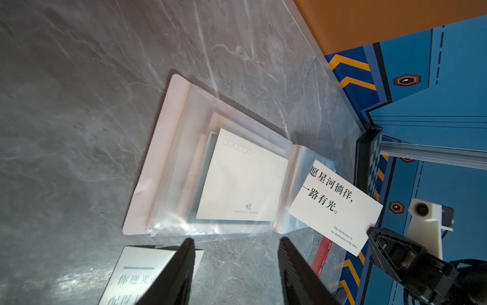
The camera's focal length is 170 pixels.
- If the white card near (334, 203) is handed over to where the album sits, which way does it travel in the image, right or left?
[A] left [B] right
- A
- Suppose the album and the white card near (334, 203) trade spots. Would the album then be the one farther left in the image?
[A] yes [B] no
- B
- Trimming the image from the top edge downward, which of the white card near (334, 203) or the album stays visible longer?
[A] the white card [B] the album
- A
